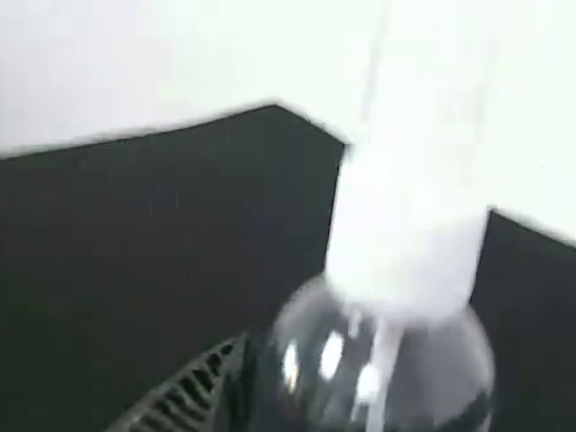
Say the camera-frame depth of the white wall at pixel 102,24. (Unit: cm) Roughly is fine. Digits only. 60
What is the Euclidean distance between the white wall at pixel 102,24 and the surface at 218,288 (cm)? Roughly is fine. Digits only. 40
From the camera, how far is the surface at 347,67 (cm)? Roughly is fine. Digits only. 44
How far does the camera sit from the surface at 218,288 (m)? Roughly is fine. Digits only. 0.29
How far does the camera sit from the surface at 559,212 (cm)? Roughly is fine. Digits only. 37
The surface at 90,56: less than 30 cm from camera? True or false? false
